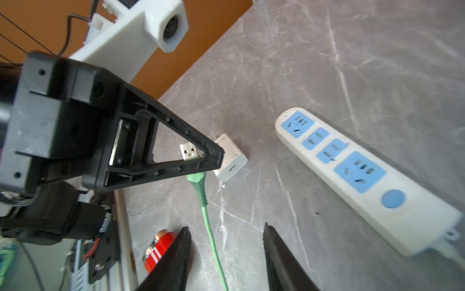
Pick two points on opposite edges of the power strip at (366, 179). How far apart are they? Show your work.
Real span ≈ 5.5 cm
Edge pixels: (350, 205), (380, 159)
Span in pixels = sqrt((380 - 350)^2 + (205 - 159)^2) = 55 px
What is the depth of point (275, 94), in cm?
31.8
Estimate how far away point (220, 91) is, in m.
0.40
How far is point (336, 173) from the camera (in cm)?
18.3
